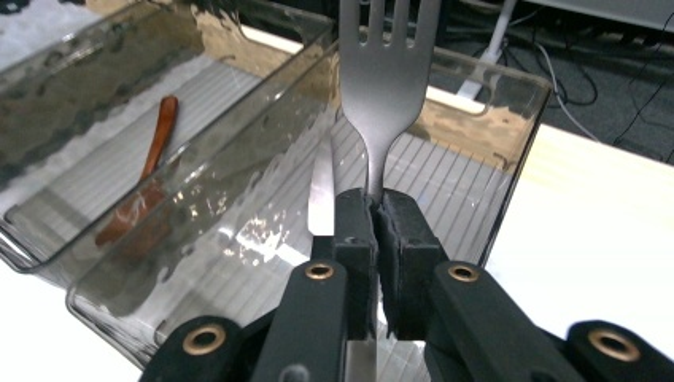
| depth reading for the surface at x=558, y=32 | 161 cm. |
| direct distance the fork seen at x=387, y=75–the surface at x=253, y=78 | 30 cm. |
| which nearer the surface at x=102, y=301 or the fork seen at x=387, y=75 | The fork seen at x=387, y=75. |
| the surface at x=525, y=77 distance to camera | 23 cm. |
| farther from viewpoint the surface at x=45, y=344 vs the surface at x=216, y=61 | The surface at x=216, y=61. |
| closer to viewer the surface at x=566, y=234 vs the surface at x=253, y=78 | The surface at x=566, y=234. |
